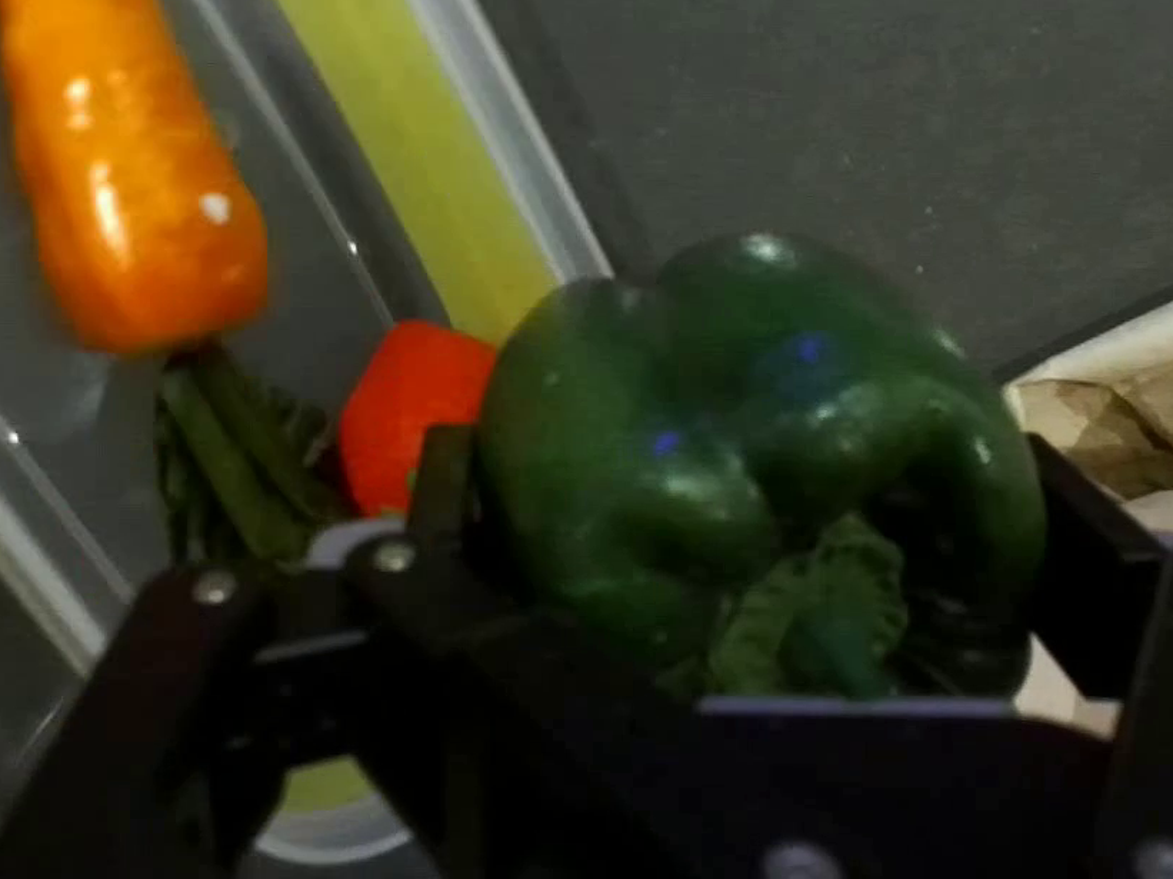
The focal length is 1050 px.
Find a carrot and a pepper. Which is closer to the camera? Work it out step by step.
Carrot: at (145, 205), depth ≈ 20.0 cm
Pepper: at (753, 452), depth ≈ 12.6 cm
Compare the depths: 12.6 < 20.0
Closer: pepper
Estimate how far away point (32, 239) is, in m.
0.25
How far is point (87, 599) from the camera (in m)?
0.28
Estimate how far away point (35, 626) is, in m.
0.28
